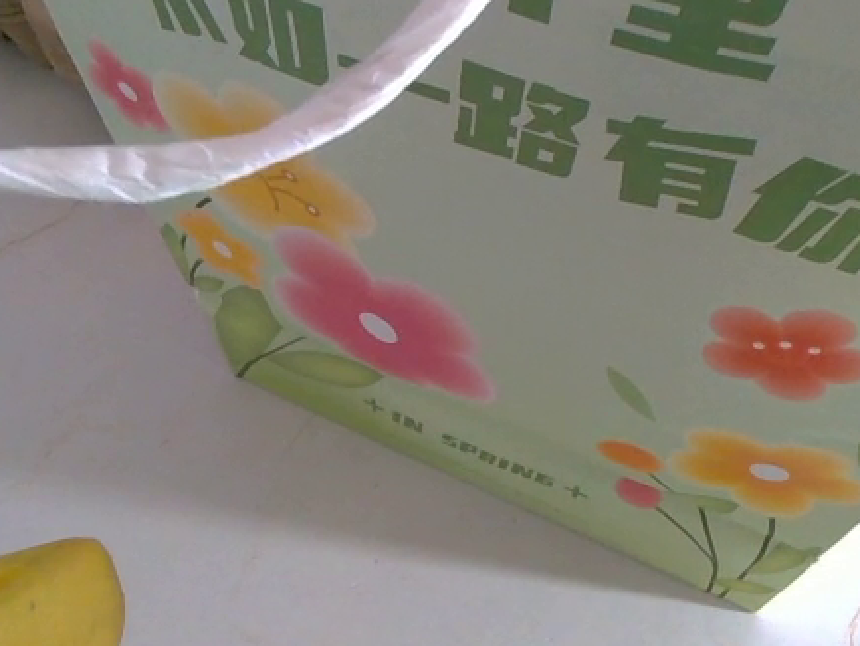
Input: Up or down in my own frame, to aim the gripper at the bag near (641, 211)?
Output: up
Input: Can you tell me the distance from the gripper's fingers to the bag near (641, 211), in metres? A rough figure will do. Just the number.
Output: 0.06
